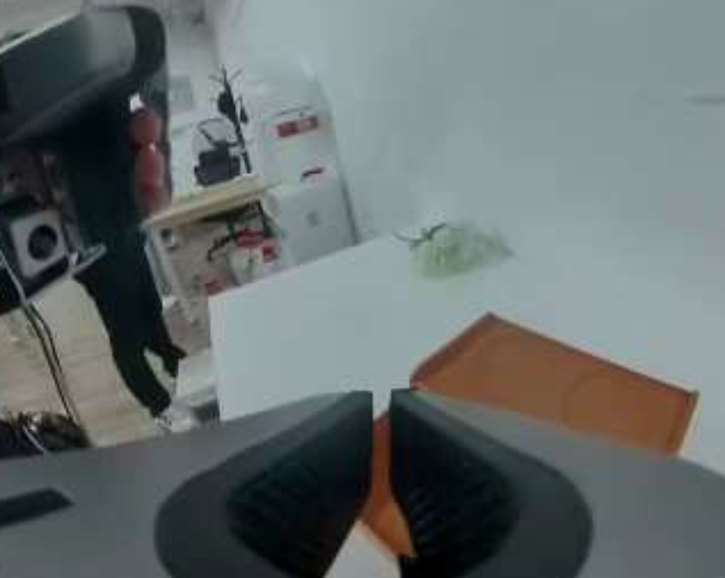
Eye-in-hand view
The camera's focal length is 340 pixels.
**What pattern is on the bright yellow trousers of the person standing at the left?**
The trousers are black, not yellow.

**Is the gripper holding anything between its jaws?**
No, the jaws are nearly closed and don't appear to be holding anything.

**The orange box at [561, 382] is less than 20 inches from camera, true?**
yes

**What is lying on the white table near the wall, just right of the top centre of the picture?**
It is a bunch of pale green grapes, or something that looks like one.

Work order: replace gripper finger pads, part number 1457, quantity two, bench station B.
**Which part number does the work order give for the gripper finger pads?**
The work order gives part number 1457.

